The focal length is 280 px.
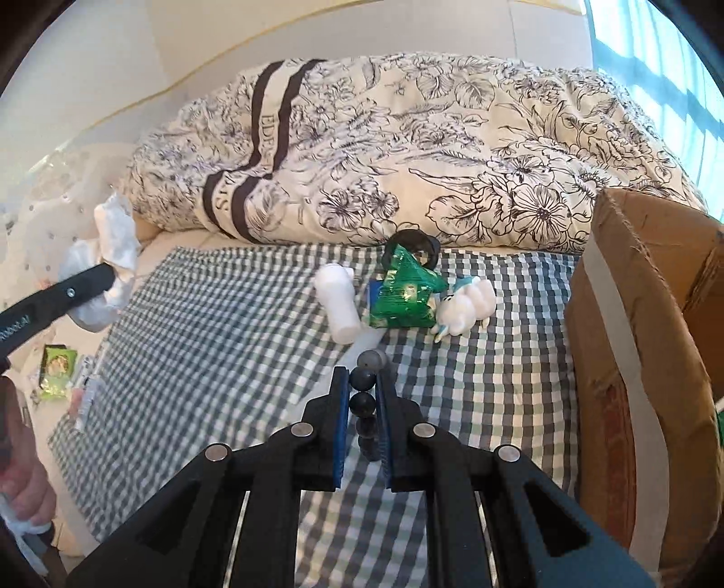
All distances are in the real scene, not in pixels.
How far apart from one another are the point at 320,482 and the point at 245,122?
81.0 cm

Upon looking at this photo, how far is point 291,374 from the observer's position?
27.7cm

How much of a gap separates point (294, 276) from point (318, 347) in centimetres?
13.7

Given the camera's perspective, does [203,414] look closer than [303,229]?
Yes

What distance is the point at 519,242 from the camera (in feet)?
1.05

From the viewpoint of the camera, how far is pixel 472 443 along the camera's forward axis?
193 mm

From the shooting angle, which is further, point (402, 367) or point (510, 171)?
point (510, 171)

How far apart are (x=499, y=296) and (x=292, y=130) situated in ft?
1.90

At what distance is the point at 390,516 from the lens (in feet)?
0.54

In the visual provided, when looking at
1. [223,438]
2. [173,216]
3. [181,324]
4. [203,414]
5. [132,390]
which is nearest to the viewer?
[223,438]

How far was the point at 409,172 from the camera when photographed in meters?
0.36

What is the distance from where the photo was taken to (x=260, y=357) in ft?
0.99

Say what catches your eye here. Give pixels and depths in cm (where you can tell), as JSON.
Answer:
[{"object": "lace cloth", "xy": [113, 258]}, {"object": "white plush toy", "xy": [466, 305], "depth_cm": 24.6}, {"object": "checked cloth", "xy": [226, 344], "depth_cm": 32.7}, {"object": "open cardboard box", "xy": [643, 362]}, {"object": "green snack packet", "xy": [405, 290], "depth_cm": 26.1}, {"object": "white bottle", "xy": [337, 303], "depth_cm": 30.0}]

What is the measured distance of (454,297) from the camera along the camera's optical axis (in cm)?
25.4

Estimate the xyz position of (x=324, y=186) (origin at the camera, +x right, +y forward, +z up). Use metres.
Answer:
(-0.058, 0.407, 0.183)

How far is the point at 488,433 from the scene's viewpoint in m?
0.20

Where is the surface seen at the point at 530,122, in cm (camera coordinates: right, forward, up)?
(30.7, 35.9, 33.1)

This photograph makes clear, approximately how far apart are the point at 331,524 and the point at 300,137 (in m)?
0.69
